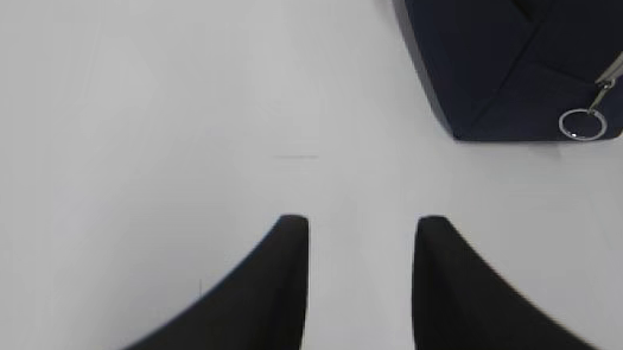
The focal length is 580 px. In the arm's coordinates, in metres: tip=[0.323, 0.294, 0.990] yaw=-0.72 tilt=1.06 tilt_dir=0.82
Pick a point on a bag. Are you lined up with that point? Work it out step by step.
Bag: at (536, 2)
Spot straight below the gripper: below the image
Offset right in the image ≈ 0.105 m
Offset up in the image ≈ 0.226 m
Image right, in the arm's axes = (cos(yaw), sin(yaw)) = (cos(-0.72), sin(-0.72)) = (0.752, -0.659)
Image up, in the arm's axes = (-sin(yaw), cos(yaw)) = (0.659, 0.752)
Move = offset right × image right + offset up × image up = 0.105 × (0.752, -0.659) + 0.226 × (0.659, 0.752) = (0.228, 0.101) m
Goal = tip + move = (0.323, 0.294) + (0.228, 0.101) = (0.551, 0.395) m
Length of the move = √(0.228² + 0.101²) = 0.249 m
Lined up (within 0.02 m)? 0.249 ≥ 0.02, so no
